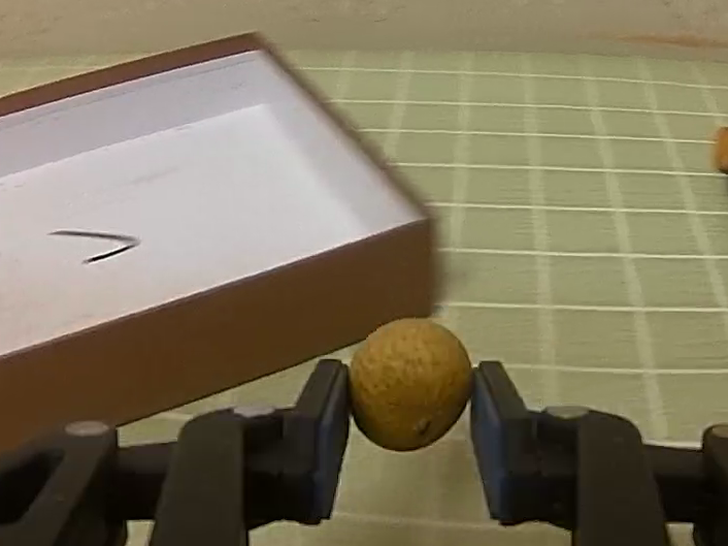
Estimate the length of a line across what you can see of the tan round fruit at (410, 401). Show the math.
True size ~ 2.5 cm
Endpoints: (410, 319), (410, 450)
Size in pixels = 450 - 319 = 131 px
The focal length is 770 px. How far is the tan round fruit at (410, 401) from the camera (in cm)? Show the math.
Distance = focal length * true size / size in pixels = 770 * 2.5 / 131 = 14.7 cm
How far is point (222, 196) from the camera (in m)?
0.363
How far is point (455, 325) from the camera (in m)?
0.289
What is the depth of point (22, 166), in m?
0.385
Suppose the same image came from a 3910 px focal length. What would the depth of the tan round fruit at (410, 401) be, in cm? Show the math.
Distance = focal length * true size / size in pixels = 3910 * 2.5 / 131 = 74.6 cm
